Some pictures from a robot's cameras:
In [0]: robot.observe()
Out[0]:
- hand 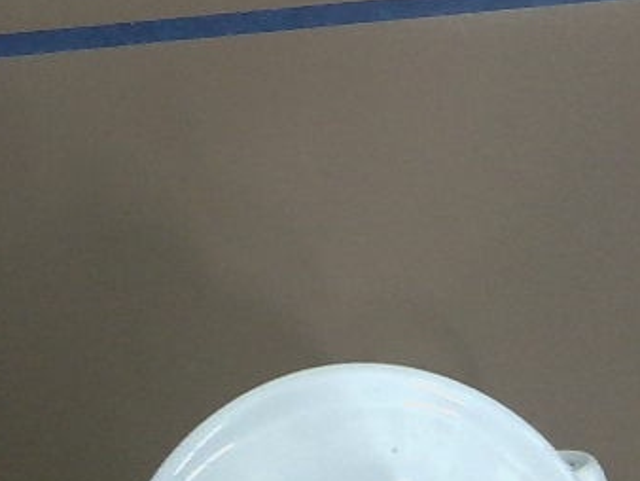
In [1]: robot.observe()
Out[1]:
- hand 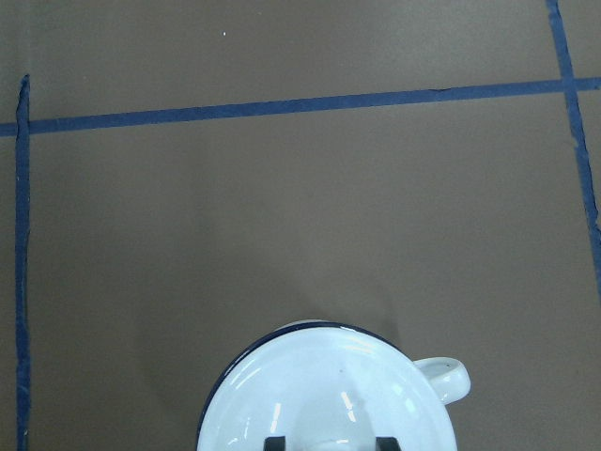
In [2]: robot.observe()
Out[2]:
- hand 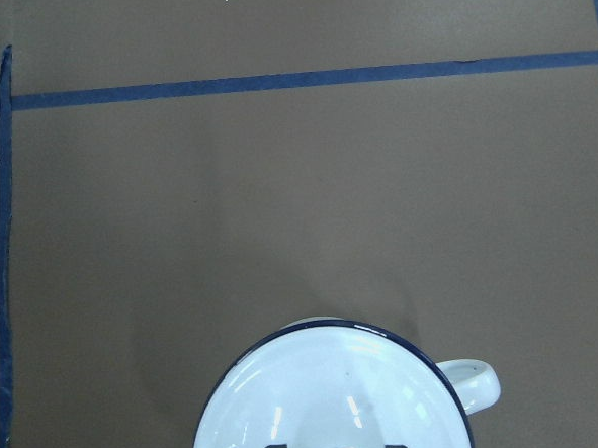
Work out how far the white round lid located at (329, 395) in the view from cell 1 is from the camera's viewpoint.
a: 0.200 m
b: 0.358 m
a
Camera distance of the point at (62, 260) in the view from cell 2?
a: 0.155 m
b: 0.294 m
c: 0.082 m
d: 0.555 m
b
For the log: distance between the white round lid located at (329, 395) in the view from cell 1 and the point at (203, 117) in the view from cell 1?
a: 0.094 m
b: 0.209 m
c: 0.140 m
b
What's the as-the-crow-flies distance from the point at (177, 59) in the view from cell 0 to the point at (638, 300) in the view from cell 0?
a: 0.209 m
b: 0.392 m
a
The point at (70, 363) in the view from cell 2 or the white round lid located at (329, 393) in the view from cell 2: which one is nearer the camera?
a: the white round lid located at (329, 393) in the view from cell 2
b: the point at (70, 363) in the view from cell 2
a
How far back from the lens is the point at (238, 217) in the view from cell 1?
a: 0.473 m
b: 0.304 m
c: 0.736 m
b
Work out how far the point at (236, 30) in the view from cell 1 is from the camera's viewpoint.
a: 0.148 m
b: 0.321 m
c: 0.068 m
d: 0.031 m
b
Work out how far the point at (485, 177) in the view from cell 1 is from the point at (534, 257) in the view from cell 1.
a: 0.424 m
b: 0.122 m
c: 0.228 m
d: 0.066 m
d
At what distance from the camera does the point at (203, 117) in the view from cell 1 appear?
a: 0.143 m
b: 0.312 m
b
